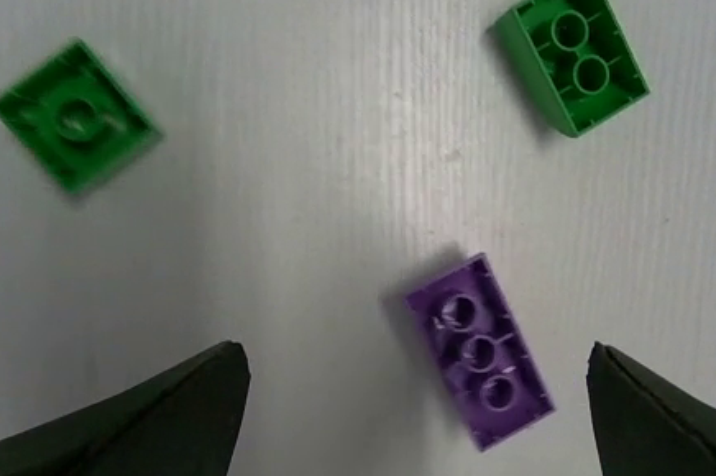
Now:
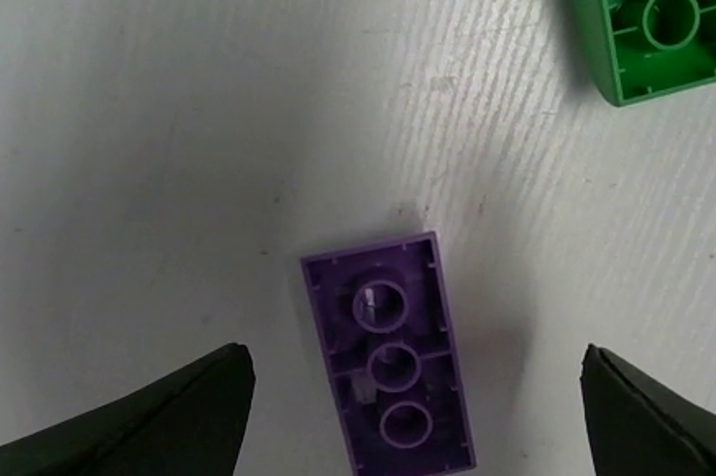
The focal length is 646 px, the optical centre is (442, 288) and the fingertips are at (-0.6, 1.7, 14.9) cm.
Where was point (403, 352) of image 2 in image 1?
[482, 341]
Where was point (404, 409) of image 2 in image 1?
[495, 382]
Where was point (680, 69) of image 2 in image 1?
[606, 103]
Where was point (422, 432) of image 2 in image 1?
[511, 395]
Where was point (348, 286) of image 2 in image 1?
[434, 305]
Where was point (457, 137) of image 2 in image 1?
[472, 188]
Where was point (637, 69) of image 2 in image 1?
[580, 111]
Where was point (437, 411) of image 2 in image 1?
[517, 376]
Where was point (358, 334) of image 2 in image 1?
[449, 337]
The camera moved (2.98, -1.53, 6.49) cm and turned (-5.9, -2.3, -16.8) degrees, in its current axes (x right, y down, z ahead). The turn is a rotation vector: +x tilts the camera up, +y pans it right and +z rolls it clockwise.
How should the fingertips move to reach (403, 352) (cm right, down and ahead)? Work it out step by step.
Same point in image 1: (482, 341)
Lens distortion: small
Corrected for the turn = (482, 341) rotated by (5.9, 2.3, 16.8) degrees = (500, 288)
Shift in x = 500 - 403 = 97 px
Pixels from centre = 500 - 442 = 58 px
Depth = (focal length * move right - pixels from centre * move ahead) / shift = (646 * 2.98 - 58 * 6.49) / 97 = (1925.08 - 376.42) / 97 = 1548.66 / 97 = 16.0 cm
Right of the camera = (x - centre x) * depth / focal length = (403 - 442) * 16.0 / 646 = -1.0 cm
Down from the camera = (y - centre y) * depth / focal length = (352 - 288) * 16.0 / 646 = 1.6 cm
Offset = (right, down, depth) - fingertips = (-1.0, 1.6, 16.0) - (-0.6, 1.7, 14.9) = (-0.4, -0.1, 1.1) cm
Would closing now pinch that exact spot? maybe
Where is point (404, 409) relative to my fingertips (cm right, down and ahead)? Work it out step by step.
Same point in image 1: (495, 382)
Lens distortion: small
Corrected for the turn = (495, 382) rotated by (5.9, 2.3, 16.8) degrees = (501, 331)
Shift in x = 501 - 404 = 97 px
Pixels from centre = 501 - 442 = 59 px
Depth = (focal length * move right - pixels from centre * move ahead) / shift = (646 * 2.98 - 59 * 6.49) / 97 = (1925.08 - 382.91) / 97 = 1542.17 / 97 = 15.9 cm
Right of the camera = (x - centre x) * depth / focal length = (404 - 442) * 15.9 / 646 = -0.9 cm
Down from the camera = (y - centre y) * depth / focal length = (409 - 288) * 15.9 / 646 = 3.0 cm
Offset = (right, down, depth) - fingertips = (-0.9, 3.0, 15.9) - (-0.6, 1.7, 14.9) = (-0.3, 1.3, 1.0) cm
Would closing now pinch that exact spot? maybe
